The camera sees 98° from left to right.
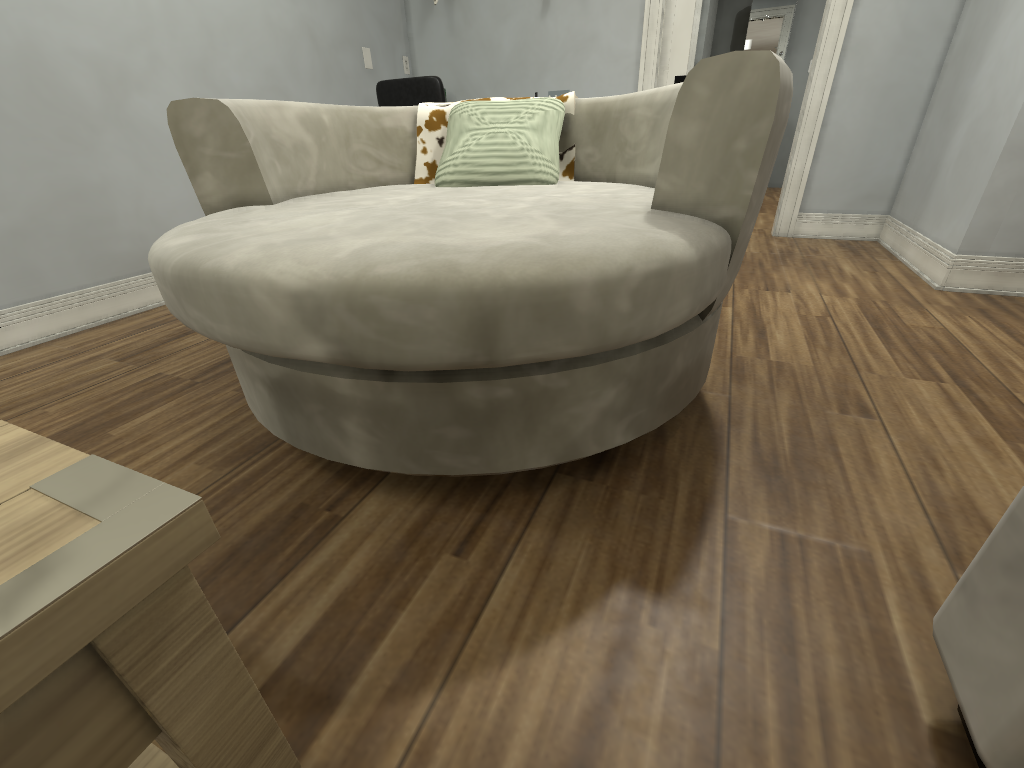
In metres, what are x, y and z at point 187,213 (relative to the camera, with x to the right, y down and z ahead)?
(-1.610, -0.846, 2.230)

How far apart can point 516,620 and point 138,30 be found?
2771 millimetres

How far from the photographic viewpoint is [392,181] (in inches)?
65.41

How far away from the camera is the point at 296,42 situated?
260.7cm

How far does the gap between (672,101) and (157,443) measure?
1.660 meters

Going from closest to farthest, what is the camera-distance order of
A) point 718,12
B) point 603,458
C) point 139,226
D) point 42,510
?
point 42,510 < point 603,458 < point 139,226 < point 718,12

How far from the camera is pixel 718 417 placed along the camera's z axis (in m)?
1.184

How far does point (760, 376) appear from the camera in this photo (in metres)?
1.369

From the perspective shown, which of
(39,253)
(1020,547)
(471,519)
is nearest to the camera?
(1020,547)

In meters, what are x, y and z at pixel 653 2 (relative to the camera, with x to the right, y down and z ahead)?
(0.869, -2.343, 2.759)

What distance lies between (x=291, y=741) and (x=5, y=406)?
60.21 inches

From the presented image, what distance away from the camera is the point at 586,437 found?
0.886 metres

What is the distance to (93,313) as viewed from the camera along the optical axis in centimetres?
194.2

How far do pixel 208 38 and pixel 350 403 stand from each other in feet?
8.155

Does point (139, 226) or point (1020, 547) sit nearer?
point (1020, 547)

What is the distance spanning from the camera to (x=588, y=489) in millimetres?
962

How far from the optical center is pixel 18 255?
5.622ft

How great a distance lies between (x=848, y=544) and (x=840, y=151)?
2.924 meters

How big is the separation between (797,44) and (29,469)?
670.3 cm

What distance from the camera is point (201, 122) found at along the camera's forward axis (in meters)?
1.136

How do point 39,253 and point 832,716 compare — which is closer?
point 832,716

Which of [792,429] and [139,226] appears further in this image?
[139,226]

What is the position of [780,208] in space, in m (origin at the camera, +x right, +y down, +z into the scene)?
(1.786, -1.168, 2.989)
